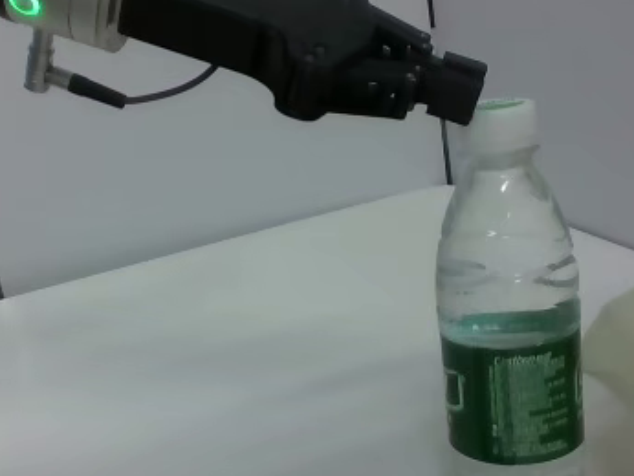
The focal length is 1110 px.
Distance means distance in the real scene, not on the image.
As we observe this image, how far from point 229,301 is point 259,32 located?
0.379 meters

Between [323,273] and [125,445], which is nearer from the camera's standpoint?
[125,445]

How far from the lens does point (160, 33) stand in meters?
0.448

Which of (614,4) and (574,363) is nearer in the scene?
(574,363)

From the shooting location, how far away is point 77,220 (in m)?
0.895

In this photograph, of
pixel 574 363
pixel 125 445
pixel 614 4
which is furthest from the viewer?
pixel 614 4

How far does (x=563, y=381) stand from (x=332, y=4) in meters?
0.185

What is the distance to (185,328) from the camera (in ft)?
2.486

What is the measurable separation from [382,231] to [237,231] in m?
0.130

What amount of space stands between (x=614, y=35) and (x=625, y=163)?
0.087 m

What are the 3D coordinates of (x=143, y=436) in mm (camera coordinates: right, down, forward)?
(-97, 111, 613)

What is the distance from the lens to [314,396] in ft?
2.072

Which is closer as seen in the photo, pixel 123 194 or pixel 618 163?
pixel 618 163

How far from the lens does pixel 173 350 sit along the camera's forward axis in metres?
0.725

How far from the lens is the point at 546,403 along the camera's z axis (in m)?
0.471

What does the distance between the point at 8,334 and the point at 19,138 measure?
0.161m

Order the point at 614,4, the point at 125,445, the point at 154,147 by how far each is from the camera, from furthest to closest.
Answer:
the point at 154,147 → the point at 614,4 → the point at 125,445

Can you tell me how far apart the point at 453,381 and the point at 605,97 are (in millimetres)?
346

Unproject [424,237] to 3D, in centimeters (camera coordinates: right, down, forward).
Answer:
(8.4, -0.1, 87.3)

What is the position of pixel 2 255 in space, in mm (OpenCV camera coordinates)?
(-250, 14, 880)

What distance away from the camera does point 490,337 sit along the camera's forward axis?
1.540 feet

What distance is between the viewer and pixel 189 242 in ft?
3.065

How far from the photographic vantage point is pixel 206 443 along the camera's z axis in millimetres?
593
